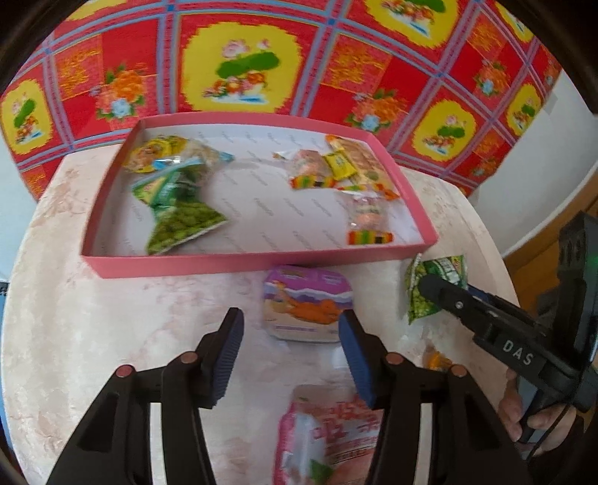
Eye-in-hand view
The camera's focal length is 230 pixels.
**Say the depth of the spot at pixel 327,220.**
197 mm

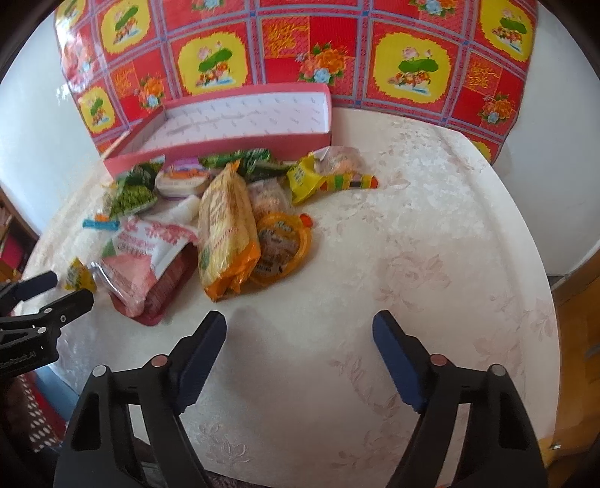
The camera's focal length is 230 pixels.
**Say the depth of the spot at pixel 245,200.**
136 mm

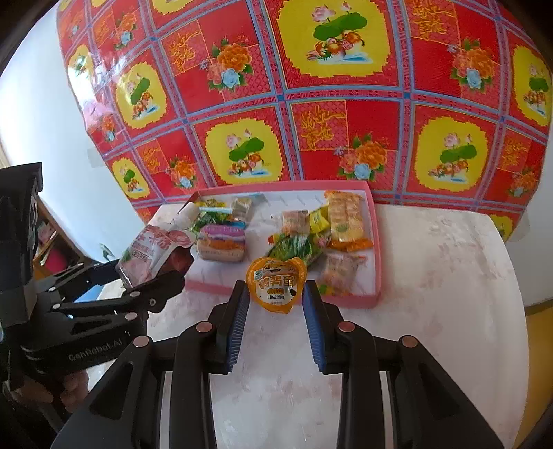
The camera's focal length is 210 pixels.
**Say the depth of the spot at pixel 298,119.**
233 mm

